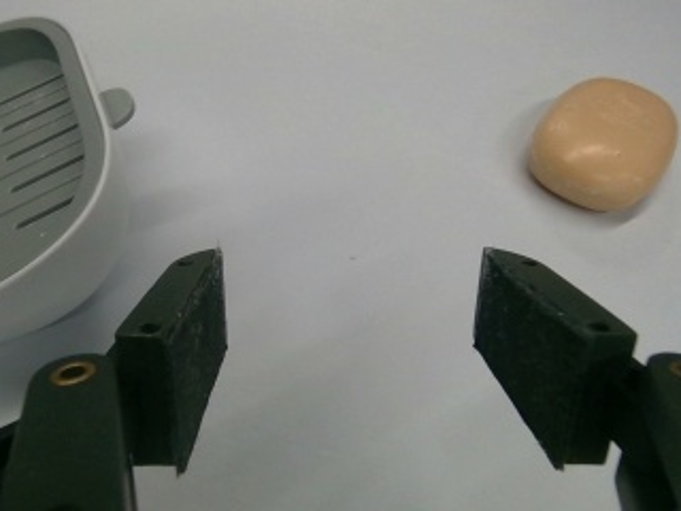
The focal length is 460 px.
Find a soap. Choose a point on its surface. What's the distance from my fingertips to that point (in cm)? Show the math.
Where the fingertips would meet: at (343, 286), depth: about 11.4 cm
Soap: at (605, 143), depth: about 20.1 cm
Forward = object depth - fingertip depth = 20.1 - 11.4 = 8.7 cm
Right of the fingertips: about 12.2 cm
Down from the fingertips: about -5.7 cm
Straight-line distance = sqrt(forward^2 + right^2 + down^2) = sqrt(8.7^2 + 12.2^2 + (-5.7)^2) = 16.0 cm
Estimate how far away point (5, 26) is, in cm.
17.3
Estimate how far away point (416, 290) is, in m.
0.175
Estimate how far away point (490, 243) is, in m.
0.191
